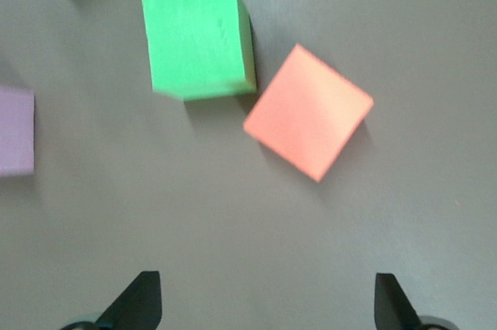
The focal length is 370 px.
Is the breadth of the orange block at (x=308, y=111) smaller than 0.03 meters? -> No.
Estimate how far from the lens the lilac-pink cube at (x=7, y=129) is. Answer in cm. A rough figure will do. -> About 26 centimeters.
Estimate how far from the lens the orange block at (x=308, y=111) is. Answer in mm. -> About 229 millimeters.
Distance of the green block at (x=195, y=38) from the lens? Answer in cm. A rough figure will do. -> About 23 centimeters.
